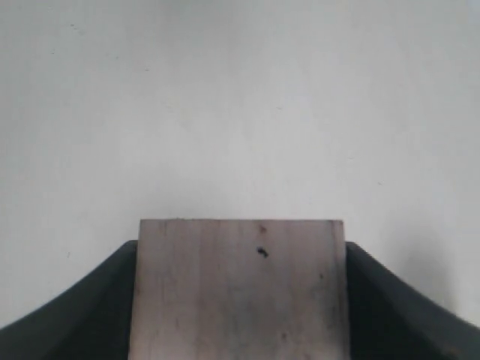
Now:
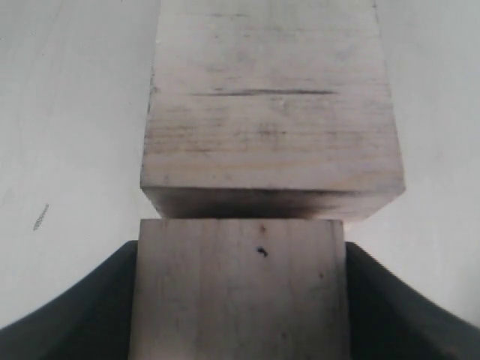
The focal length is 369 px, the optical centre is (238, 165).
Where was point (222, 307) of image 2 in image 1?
moved
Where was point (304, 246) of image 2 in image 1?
moved
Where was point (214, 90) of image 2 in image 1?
out of view
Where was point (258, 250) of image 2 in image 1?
moved
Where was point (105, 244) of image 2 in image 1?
out of view
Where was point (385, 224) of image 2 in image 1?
out of view
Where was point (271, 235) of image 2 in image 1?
moved
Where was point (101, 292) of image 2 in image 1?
on the gripper
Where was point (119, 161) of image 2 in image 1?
out of view
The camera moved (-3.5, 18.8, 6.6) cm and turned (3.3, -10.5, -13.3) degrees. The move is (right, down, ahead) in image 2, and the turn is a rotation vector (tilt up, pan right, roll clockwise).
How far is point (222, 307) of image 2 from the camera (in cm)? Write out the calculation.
In image 1: it moved, so can't triangulate
Depth by eye ≈ 9.0 cm
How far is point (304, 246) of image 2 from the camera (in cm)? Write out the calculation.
In image 1: it moved, so can't triangulate
Depth by eye ≈ 9.7 cm
